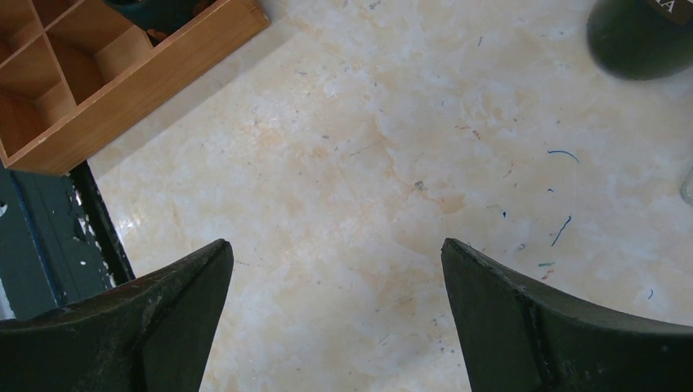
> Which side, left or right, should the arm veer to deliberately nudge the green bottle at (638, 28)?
Right.
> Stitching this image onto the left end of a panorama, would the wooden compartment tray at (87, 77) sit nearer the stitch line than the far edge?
No.
